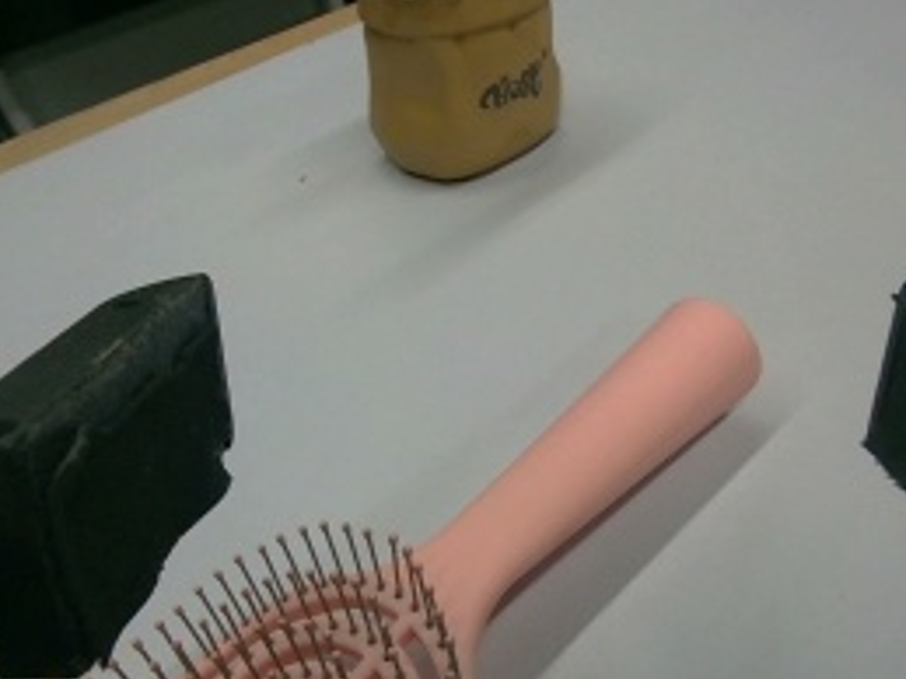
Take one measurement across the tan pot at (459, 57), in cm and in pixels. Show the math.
Real size ≈ 7.3 cm
Edge pixels: (368, 66), (549, 45)
Apparent size = √((549 - 368)² + (66 - 45)²) = 182 px
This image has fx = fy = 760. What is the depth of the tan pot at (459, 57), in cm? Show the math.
Depth = focal length · real size / apparent size = 760 · 7.3 / 182 = 30.5 cm
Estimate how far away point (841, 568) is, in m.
0.17
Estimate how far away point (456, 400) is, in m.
0.22
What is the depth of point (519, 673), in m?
0.16
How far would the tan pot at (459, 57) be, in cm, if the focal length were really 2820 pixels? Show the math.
Depth = focal length · real size / apparent size = 2820 · 7.3 / 182 = 113.1 cm
